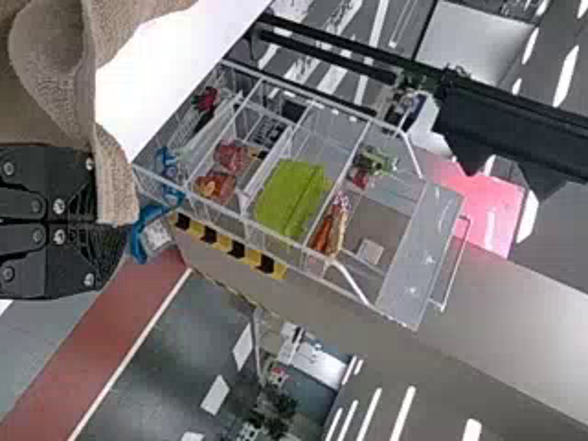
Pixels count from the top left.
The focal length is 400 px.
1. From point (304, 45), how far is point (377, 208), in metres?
1.07 metres
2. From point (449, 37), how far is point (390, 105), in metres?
2.99 metres
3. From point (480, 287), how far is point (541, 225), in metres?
3.18 metres
